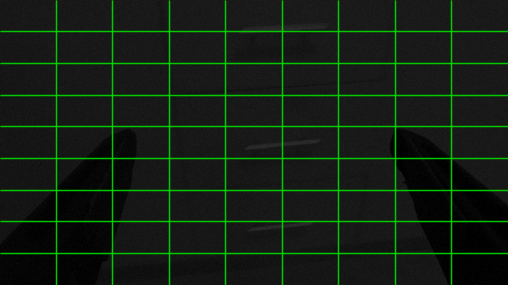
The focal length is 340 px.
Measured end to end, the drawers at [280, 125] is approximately 16 in.
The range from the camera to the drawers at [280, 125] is 28 in.
